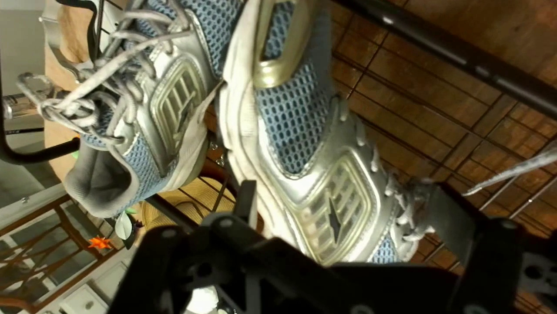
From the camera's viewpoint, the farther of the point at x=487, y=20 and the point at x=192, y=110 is the point at x=487, y=20.
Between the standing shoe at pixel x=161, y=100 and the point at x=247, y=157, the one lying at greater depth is the standing shoe at pixel x=161, y=100.
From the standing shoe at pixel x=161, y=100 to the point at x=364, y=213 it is 15.0 cm.
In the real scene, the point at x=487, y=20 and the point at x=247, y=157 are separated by 38.3 cm, point to point.
